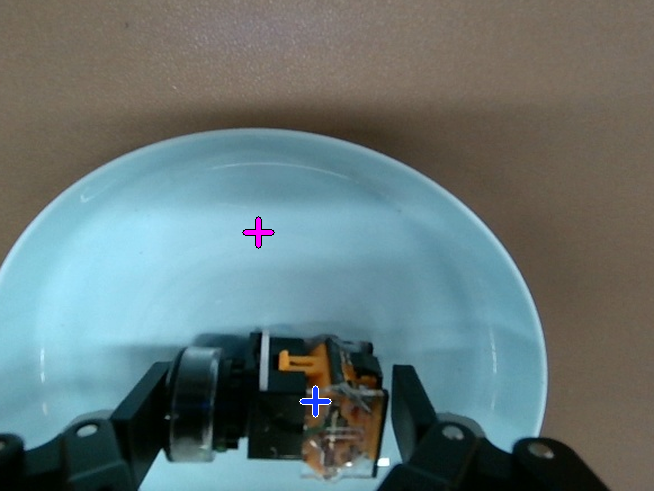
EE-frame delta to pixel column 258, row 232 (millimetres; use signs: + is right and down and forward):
[-8, -59, -15]
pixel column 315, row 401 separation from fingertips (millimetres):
36
